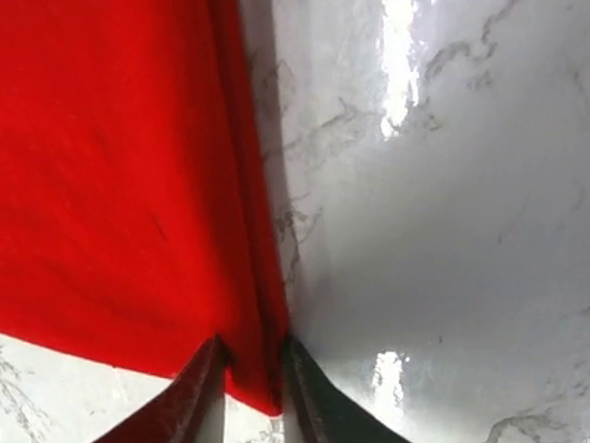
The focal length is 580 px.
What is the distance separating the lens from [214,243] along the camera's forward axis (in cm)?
12.7

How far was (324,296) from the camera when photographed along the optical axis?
5.25 inches

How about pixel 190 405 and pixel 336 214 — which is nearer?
pixel 190 405

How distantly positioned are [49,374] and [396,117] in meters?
0.208

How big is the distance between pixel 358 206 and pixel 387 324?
0.030 meters

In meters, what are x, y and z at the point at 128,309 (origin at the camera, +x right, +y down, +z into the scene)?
(-0.049, 0.026, 0.165)

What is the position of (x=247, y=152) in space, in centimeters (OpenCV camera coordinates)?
(-1.0, -1.4, 11.9)

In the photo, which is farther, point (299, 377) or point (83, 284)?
point (83, 284)

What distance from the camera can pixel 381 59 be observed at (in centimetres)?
9.9

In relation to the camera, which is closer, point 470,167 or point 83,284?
point 470,167

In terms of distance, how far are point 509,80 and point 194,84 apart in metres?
0.054

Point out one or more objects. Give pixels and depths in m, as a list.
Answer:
- red t-shirt (15, 111): 0.142 m

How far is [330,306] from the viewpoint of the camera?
0.134m

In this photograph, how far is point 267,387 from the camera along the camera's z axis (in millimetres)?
151

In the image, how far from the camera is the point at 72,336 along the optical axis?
0.191 meters

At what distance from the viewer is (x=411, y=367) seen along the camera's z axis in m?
0.131

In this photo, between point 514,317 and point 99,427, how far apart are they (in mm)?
201

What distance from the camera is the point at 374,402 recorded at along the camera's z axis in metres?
0.144
